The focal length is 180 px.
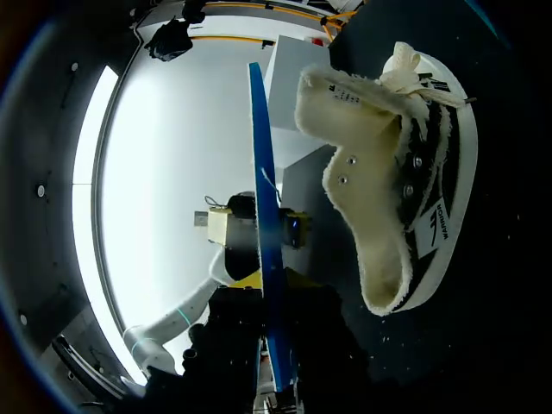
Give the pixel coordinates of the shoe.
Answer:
(389, 173)

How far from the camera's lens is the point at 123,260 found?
136.6 centimetres

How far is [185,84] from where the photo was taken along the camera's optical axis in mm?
1369

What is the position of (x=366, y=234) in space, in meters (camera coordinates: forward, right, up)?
(0.152, 0.085, -0.028)

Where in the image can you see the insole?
(261, 173)

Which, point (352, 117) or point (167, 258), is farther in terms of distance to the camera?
point (167, 258)

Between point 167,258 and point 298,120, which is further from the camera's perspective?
point 167,258

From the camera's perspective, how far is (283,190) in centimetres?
72.0

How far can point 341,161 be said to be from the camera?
14.4 centimetres

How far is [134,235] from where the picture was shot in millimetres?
1425

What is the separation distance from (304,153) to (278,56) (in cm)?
26.3

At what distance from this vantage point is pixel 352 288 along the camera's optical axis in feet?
0.78

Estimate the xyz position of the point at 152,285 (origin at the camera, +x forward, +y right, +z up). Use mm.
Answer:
(1425, -1274, -832)

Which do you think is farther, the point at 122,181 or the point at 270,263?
the point at 122,181

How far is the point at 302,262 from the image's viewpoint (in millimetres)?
453

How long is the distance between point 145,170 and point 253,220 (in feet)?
5.76

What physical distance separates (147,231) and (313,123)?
1.88 m

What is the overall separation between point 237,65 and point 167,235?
182.9cm

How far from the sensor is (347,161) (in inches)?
5.66
